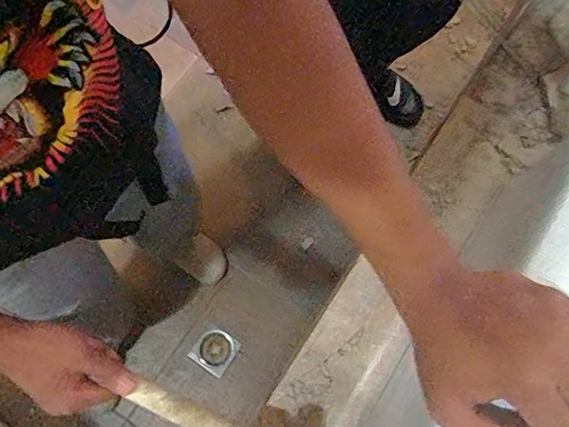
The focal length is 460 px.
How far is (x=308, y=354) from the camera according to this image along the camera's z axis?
42.1cm

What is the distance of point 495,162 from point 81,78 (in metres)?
0.397

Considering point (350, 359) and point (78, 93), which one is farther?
point (350, 359)

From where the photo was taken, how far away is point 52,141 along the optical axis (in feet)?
1.160

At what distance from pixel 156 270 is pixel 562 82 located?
0.982 metres

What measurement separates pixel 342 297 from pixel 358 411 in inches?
4.01

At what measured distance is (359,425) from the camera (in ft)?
1.337

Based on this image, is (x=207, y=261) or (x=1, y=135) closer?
(x=1, y=135)

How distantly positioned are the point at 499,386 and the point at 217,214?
1.183m

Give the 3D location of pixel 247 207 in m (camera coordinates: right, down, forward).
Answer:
(-0.112, -0.019, 1.383)

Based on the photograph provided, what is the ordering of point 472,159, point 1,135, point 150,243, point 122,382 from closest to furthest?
point 1,135 → point 122,382 → point 472,159 → point 150,243

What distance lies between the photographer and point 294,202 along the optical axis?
135.1 cm

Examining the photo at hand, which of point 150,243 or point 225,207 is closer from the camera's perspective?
point 150,243

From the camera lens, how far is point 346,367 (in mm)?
418

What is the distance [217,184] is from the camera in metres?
1.393

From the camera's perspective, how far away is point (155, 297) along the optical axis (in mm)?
1184

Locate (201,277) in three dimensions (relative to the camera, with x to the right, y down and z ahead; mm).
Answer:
(-218, 169, 1208)

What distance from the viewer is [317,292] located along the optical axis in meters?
1.284

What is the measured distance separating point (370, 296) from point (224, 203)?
3.240ft

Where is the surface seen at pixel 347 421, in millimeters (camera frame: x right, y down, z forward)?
(56, 185, 407)

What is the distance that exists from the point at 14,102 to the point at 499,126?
1.478 ft

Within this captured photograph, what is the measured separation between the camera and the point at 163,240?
1.198 m

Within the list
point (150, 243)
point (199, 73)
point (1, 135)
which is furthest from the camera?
point (199, 73)
